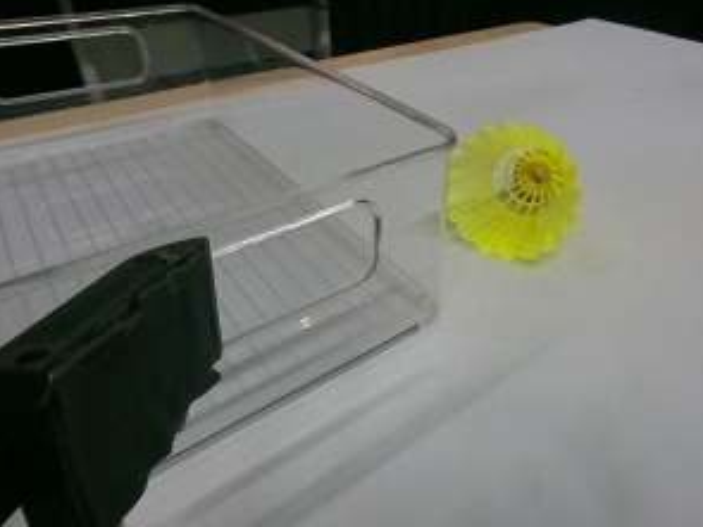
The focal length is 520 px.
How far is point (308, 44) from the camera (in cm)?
183.9
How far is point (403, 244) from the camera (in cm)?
17.4
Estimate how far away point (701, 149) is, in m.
0.36
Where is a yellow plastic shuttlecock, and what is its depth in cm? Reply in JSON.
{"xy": [513, 187], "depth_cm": 25.5}
